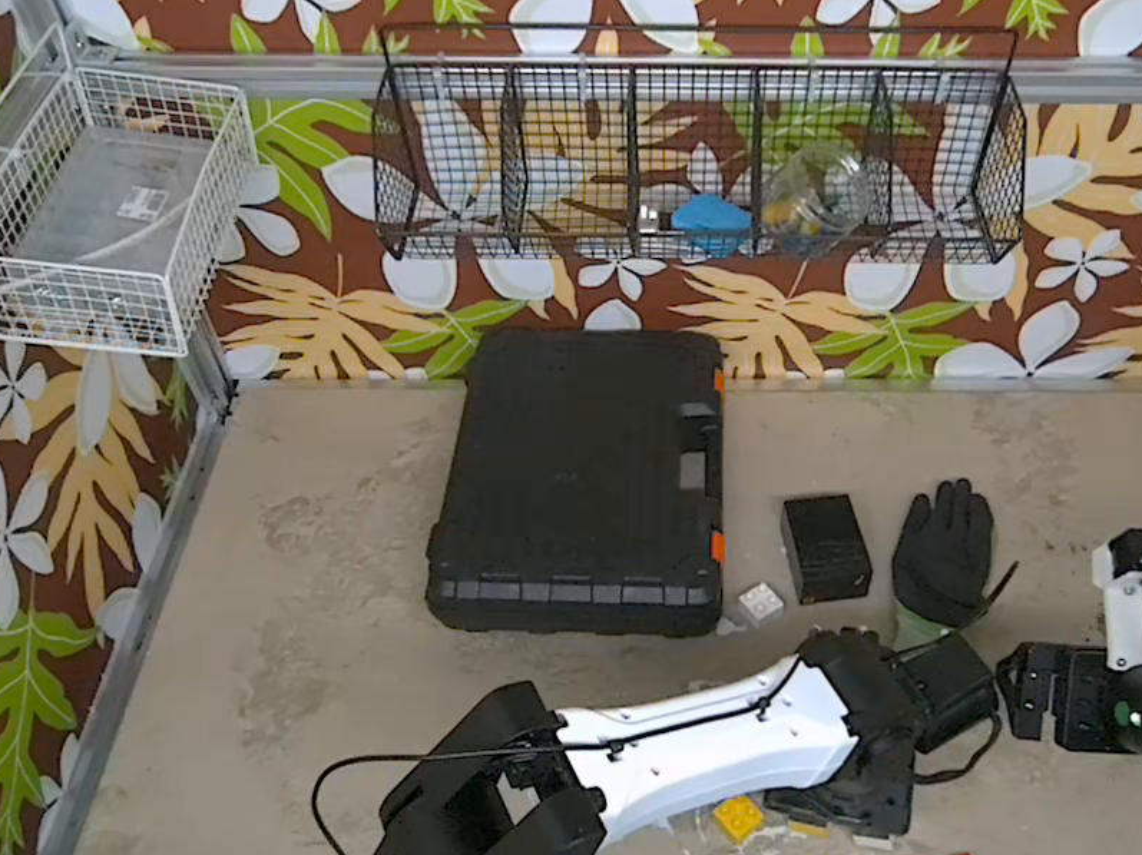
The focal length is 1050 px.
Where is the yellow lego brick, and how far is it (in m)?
(740, 818), 0.888 m
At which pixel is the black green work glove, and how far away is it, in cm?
(942, 547), 107.1 cm
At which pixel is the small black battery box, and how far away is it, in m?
(833, 560), 1.018 m
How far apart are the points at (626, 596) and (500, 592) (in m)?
0.117
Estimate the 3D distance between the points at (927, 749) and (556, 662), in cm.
41.0
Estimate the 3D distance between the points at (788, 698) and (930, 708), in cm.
13.4
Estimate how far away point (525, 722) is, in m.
0.513
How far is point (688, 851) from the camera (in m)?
0.888
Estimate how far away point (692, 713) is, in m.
0.557
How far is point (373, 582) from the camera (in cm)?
105.9
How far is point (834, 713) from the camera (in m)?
0.598
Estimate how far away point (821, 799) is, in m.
0.746
